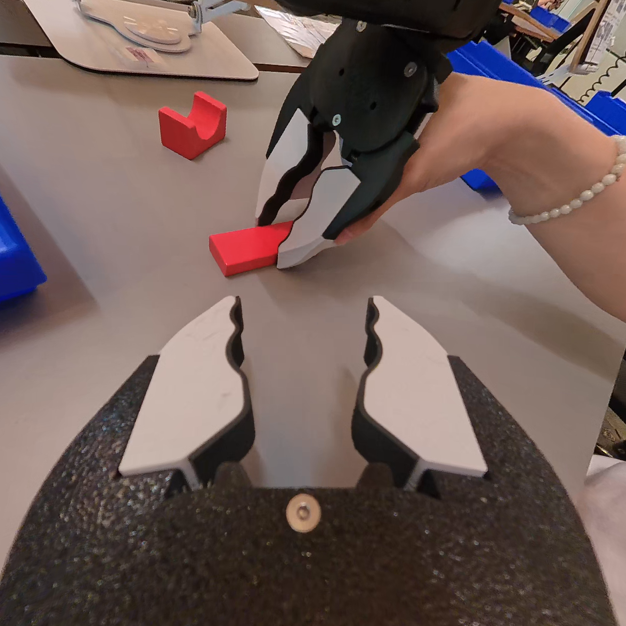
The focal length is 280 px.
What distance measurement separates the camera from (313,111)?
7.09 inches

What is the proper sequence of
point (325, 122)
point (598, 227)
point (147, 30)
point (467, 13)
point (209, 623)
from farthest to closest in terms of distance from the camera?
1. point (147, 30)
2. point (598, 227)
3. point (325, 122)
4. point (467, 13)
5. point (209, 623)

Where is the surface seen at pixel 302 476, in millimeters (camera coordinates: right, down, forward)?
(-7, 93, 157)

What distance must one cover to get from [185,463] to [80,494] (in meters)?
0.019

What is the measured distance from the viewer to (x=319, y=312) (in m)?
0.222

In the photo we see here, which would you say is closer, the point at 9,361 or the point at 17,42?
the point at 9,361

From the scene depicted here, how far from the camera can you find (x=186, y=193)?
0.240 meters

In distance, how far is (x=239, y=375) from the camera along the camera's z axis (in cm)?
8.1

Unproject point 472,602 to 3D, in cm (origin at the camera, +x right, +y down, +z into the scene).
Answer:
(2.2, 4.1, 3.9)

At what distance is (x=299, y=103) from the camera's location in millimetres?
184

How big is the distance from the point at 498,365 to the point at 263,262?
0.748 ft

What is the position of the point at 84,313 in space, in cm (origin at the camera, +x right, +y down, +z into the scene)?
(-13.6, 0.0, 16.2)

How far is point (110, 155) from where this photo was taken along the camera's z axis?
232 millimetres

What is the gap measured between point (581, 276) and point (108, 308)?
34.8 centimetres

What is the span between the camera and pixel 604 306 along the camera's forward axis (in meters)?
0.245

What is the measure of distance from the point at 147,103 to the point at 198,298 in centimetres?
24.0

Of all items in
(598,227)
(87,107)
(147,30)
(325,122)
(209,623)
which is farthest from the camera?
(147,30)

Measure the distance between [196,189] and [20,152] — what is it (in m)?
0.122

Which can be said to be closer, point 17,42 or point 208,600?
point 208,600

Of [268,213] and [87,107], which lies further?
[87,107]

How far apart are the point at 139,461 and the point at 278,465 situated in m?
0.112

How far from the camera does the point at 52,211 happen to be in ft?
0.620

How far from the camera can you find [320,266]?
0.249 meters
